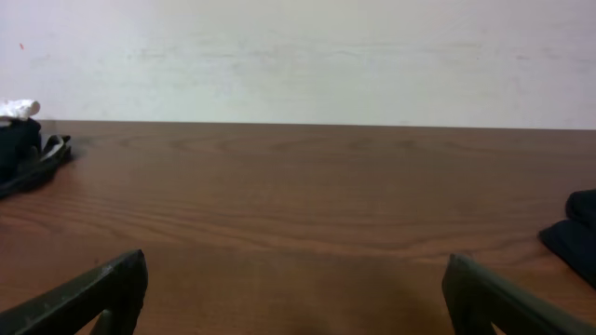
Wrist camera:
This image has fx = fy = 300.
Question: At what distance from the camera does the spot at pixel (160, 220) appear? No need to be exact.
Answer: By my estimate, the spot at pixel (160, 220) is 15 inches from the camera.

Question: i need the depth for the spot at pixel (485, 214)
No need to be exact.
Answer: From the viewpoint of this photo, the spot at pixel (485, 214) is 14 inches away.

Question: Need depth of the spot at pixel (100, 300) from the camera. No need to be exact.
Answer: The spot at pixel (100, 300) lies at roughly 3 inches from the camera.

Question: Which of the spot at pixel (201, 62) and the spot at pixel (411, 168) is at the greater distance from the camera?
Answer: Of the pair the spot at pixel (201, 62) and the spot at pixel (411, 168), the one farther out is the spot at pixel (201, 62).

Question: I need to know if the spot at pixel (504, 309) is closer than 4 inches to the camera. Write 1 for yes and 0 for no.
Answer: 1

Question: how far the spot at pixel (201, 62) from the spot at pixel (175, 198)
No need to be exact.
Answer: The distance separating the spot at pixel (201, 62) and the spot at pixel (175, 198) is roughly 12 inches.

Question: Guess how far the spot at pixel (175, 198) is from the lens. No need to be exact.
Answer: Looking through the camera, the spot at pixel (175, 198) is about 16 inches away.

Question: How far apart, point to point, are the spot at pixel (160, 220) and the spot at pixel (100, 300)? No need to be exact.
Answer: The distance of the spot at pixel (160, 220) from the spot at pixel (100, 300) is about 13 inches.

